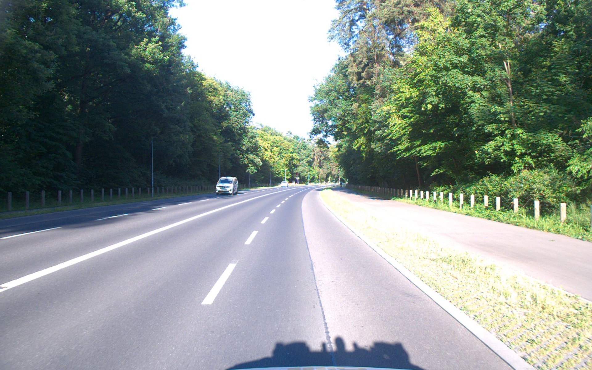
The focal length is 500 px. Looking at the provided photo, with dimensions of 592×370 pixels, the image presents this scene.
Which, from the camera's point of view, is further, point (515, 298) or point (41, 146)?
point (41, 146)

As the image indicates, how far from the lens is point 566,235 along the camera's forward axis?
45.3ft

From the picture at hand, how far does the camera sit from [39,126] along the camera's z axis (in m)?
33.0

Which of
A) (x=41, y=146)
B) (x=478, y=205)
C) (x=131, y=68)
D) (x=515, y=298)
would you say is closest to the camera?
(x=515, y=298)

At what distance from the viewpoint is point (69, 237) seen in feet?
41.1

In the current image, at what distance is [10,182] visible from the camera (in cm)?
2706

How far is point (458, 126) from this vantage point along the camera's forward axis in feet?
89.8

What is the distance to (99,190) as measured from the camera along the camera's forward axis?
4110cm

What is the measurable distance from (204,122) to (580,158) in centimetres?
5767

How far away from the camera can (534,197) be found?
18313mm

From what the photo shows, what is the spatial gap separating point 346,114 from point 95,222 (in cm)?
4597

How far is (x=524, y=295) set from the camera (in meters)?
6.73

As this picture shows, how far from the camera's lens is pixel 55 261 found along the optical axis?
8.99 meters

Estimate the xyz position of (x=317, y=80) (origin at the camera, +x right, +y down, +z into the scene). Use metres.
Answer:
(2.10, -12.33, 63.54)

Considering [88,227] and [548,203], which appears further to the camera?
[548,203]

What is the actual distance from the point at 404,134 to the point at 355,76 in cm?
2646

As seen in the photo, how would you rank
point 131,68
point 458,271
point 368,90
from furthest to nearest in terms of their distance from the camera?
point 368,90 > point 131,68 > point 458,271

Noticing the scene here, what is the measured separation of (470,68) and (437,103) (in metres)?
2.97

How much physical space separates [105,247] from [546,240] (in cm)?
1080

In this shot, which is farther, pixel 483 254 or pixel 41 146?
pixel 41 146

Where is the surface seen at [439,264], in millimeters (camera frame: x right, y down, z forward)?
(2598, 1466, 9307)

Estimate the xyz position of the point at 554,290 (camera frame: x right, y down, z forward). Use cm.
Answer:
(359, 147, 703)

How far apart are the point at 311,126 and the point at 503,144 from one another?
4351 centimetres
